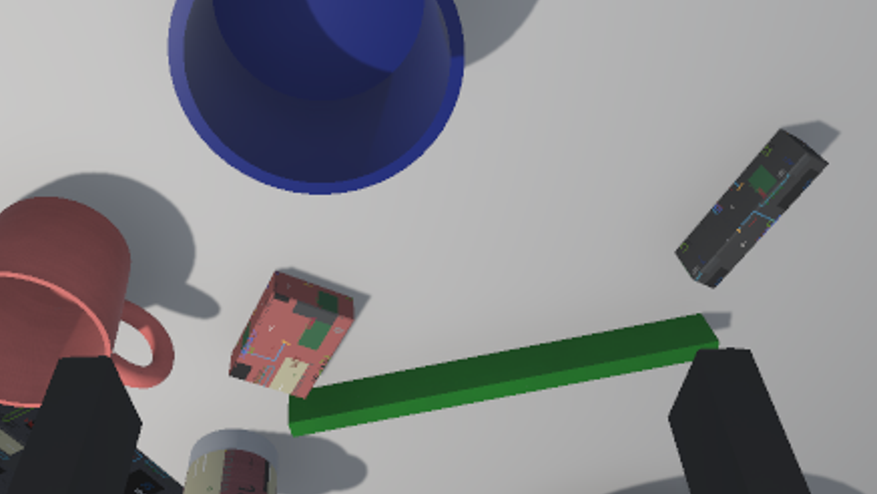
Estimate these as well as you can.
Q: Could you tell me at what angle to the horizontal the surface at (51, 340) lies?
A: 85°.
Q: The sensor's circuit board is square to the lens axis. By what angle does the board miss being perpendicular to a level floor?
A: 55°.
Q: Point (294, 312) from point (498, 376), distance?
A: 5 inches.
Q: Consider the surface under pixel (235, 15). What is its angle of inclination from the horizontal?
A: 0°.
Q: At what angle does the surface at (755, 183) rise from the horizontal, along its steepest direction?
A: 90°.
